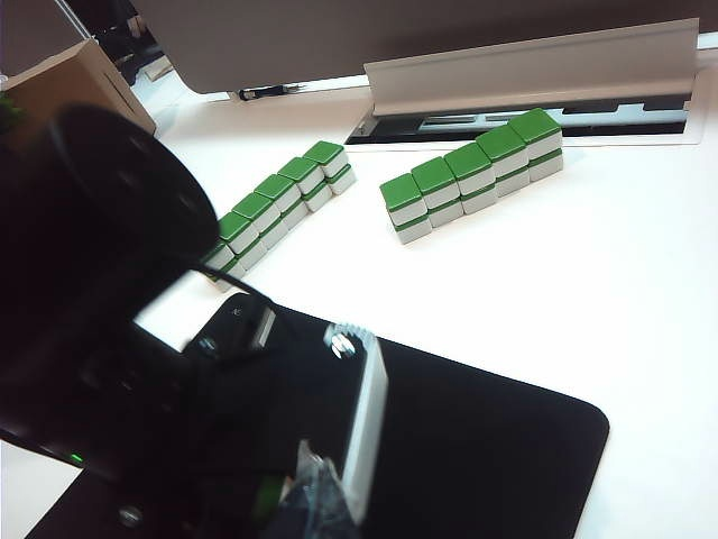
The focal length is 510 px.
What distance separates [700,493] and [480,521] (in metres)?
0.116

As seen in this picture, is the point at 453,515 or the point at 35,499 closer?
the point at 453,515

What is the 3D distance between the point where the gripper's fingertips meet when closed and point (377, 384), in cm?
9.2

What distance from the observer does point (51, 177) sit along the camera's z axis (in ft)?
0.462

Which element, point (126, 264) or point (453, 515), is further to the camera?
point (453, 515)

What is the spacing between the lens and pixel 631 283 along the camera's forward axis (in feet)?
1.207

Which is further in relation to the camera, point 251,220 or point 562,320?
point 251,220

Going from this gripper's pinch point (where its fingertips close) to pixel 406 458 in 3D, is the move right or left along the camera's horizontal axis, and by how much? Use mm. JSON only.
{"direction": "right", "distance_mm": 36}

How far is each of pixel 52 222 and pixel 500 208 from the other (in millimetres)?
393

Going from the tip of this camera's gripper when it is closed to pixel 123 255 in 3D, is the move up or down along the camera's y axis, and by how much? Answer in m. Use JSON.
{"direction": "up", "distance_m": 0.041}

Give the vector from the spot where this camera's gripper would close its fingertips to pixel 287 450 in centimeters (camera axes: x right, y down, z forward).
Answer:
(-1.7, 2.5, 7.7)

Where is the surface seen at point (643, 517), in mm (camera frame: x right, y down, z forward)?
(146, 131, 269)

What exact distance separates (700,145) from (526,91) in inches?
8.19

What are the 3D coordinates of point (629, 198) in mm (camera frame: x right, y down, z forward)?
(218, -57, 422)

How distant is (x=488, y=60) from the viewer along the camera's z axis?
22.97 inches

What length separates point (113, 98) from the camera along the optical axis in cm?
85.2

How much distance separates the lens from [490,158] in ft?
1.488

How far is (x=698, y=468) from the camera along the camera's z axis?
10.82 inches

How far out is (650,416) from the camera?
0.302 meters

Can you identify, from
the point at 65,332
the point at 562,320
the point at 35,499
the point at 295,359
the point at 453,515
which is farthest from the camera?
the point at 35,499

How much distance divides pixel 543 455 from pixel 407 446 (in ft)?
0.282

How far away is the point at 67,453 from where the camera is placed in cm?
19.3

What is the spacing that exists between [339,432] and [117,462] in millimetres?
93

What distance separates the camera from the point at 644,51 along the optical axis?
0.500 metres

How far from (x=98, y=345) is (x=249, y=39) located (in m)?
0.699

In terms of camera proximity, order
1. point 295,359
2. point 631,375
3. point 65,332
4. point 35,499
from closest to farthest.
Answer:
point 65,332 < point 295,359 < point 631,375 < point 35,499

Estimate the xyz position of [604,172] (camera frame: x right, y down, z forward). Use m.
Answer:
(0.212, -0.085, 0.454)
